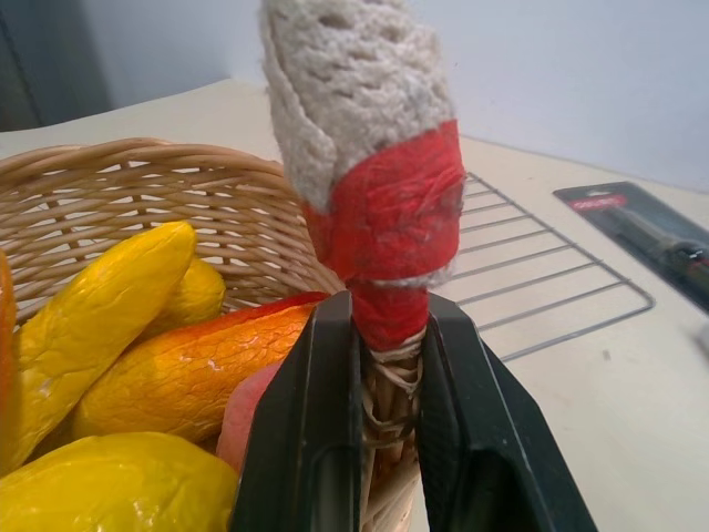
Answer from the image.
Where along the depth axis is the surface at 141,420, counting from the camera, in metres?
0.16 m
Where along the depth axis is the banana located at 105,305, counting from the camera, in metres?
0.16 m
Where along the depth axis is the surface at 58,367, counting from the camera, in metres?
0.15 m
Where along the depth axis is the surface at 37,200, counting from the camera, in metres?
0.18 m
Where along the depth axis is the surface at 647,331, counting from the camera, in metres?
0.27 m
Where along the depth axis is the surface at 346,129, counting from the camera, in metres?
0.06 m
